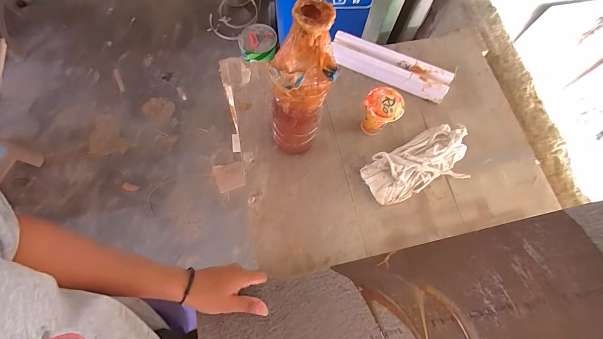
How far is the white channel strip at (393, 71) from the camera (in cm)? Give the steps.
Edge pixels: (332, 45), (448, 90)
True size ≈ 27.9 cm
Size in pixels = √((448 - 332)² + (90 - 45)²) = 124 px
Focal length ≈ 300 px
Distance from the camera = focal length × true size / size in pixels = 300 × 27.9 / 124 = 67.5 cm
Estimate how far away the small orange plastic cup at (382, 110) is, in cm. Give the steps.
Edge pixels: (375, 87), (375, 134)
True size ≈ 9.3 cm
Size in pixels = 134 - 87 = 47 px
Distance from the camera = focal length × true size / size in pixels = 300 × 9.3 / 47 = 59.4 cm
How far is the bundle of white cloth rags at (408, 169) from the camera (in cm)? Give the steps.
Edge pixels: (364, 182), (466, 147)
True size ≈ 20.8 cm
Size in pixels = √((466 - 364)² + (182 - 147)²) = 108 px
Distance from the camera = focal length × true size / size in pixels = 300 × 20.8 / 108 = 57.8 cm
